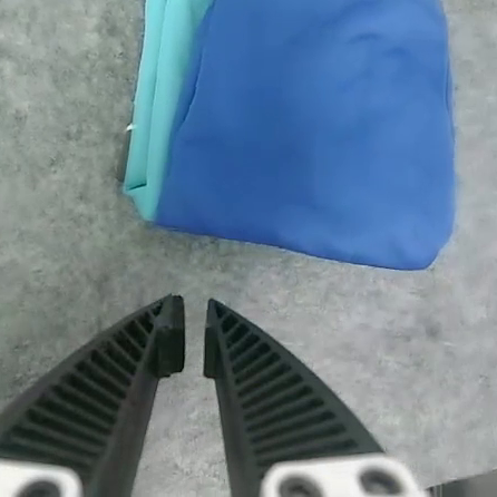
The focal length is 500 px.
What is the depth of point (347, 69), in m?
0.26
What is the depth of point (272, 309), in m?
0.30
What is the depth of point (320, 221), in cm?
25.1
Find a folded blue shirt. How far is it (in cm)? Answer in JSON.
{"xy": [319, 118], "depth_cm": 25.2}
